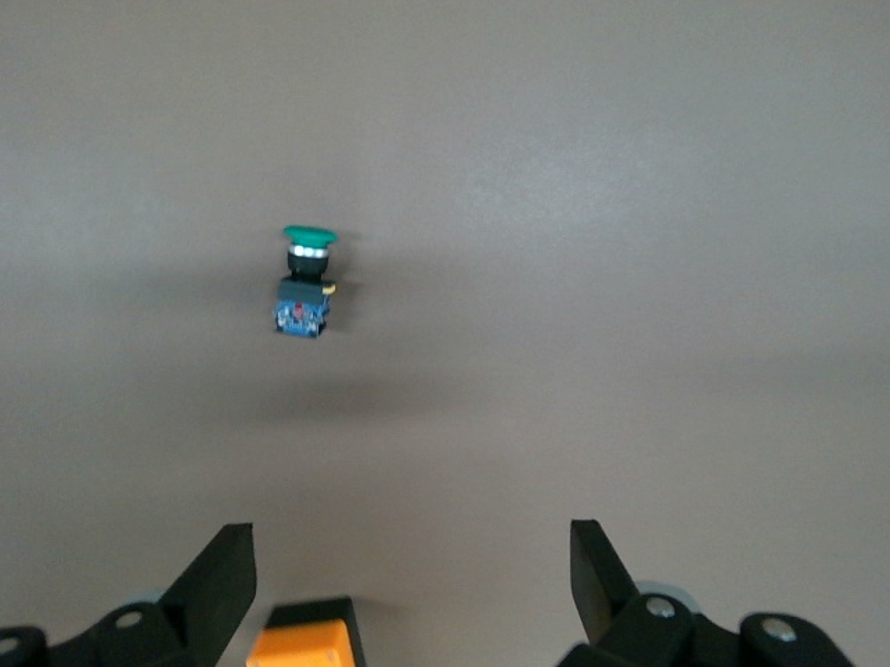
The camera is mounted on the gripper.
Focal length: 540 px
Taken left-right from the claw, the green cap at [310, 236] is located 3.3 inches left.
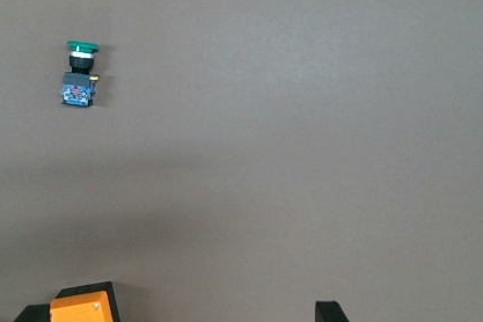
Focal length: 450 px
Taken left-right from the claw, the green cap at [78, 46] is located 5.9 inches left.
